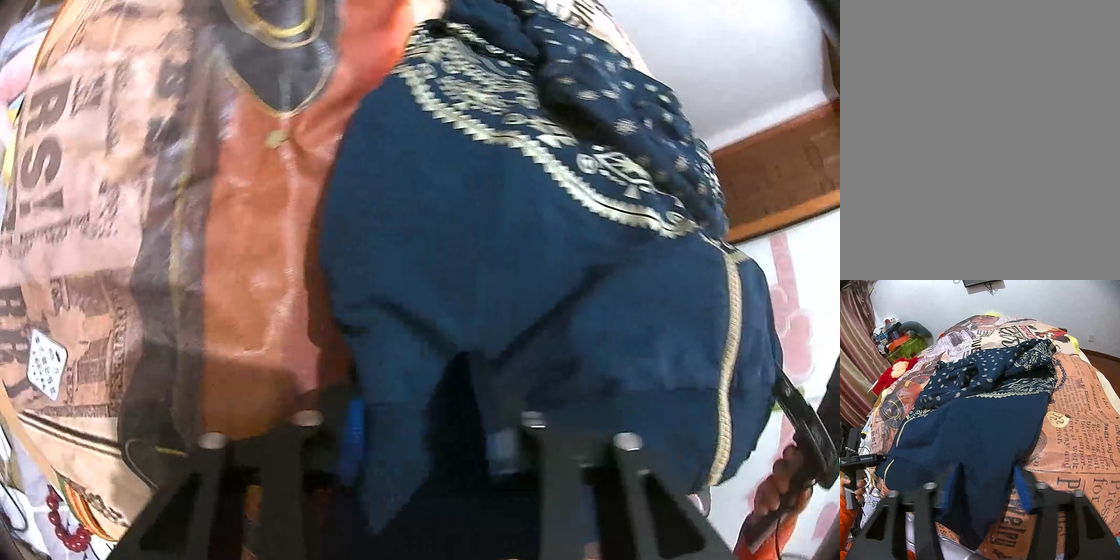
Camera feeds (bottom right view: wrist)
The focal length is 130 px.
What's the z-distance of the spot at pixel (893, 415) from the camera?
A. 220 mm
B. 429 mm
B. 429 mm
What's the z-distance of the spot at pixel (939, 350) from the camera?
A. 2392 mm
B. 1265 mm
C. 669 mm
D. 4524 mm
C. 669 mm
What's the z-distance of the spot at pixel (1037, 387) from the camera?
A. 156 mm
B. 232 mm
B. 232 mm
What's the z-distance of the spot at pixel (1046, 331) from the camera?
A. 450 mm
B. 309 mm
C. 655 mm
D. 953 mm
A. 450 mm
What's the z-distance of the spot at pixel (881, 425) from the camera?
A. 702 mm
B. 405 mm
B. 405 mm
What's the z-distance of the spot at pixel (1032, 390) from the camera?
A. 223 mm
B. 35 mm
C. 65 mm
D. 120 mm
A. 223 mm
